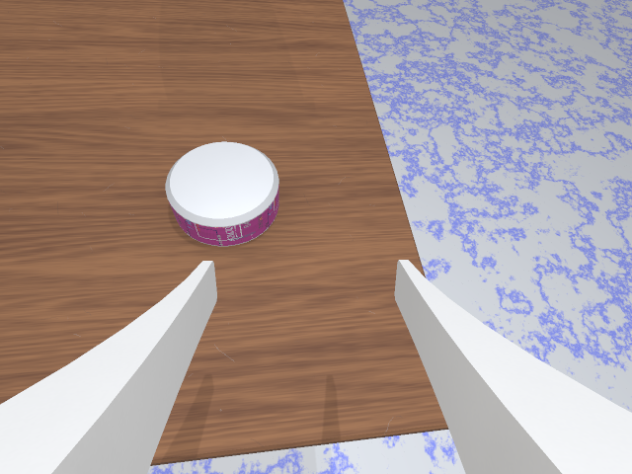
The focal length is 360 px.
Operator: Guess how far the spot at (337, 166) is from the lens.
a) 33.9 centimeters
b) 16.4 centimeters
Robot: a
Operator: Which of the two, the spot at (116, 251) or the spot at (550, 350), is further from the camera?
a) the spot at (550, 350)
b) the spot at (116, 251)
Robot: a
Operator: Is the spot at (627, 242) farther from the camera than the can at (223, 193), or is it the other way around?
a) the spot at (627, 242)
b) the can at (223, 193)
Robot: a
Operator: I'm wondering how far the can at (223, 193) is from the spot at (337, 166).
a) 18.0 centimeters
b) 11.9 centimeters
Robot: b
Operator: how far away is the spot at (48, 246) from the camera in this shot
a) 40.2 centimeters
b) 27.1 centimeters
Robot: b
